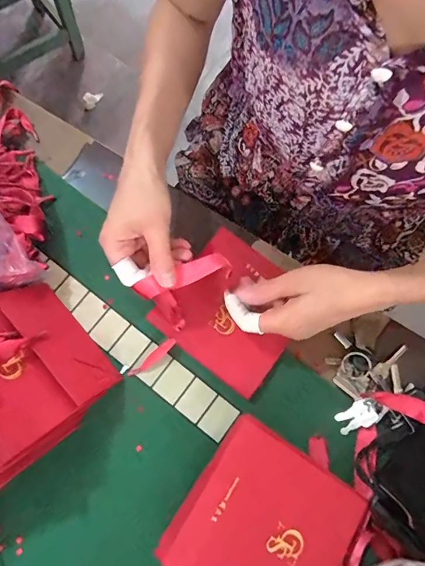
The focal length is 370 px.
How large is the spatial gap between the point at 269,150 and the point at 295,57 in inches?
4.17

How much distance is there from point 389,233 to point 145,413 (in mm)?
329

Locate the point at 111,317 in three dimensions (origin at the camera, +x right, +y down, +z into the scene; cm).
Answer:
(-11.5, 3.9, 42.0)

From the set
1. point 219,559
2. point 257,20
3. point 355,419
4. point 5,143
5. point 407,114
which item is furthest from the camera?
point 5,143

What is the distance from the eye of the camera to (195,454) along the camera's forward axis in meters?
0.388

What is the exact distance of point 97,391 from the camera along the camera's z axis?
1.265 feet

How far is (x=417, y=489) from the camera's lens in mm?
362

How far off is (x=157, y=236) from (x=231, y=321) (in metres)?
0.131

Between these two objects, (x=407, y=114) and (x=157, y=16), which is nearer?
(x=407, y=114)

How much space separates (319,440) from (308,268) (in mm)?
189

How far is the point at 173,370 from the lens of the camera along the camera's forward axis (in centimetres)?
40.9

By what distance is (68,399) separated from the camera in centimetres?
36.9

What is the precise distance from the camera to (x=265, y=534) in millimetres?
336

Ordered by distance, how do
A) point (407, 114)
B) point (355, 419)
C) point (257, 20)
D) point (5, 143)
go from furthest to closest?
point (5, 143) → point (355, 419) → point (257, 20) → point (407, 114)

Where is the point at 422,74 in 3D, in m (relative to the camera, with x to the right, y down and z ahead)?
(0.132, -0.131, 0.234)

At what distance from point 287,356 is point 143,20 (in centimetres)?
115.3

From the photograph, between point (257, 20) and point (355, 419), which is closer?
point (257, 20)

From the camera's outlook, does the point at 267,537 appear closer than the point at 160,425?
Yes

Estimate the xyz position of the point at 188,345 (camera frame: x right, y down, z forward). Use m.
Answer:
(-0.026, 0.068, 0.398)

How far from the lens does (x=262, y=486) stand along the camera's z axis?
348 millimetres

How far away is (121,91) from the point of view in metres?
1.044

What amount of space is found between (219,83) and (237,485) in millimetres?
459

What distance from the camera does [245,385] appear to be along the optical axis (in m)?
0.390
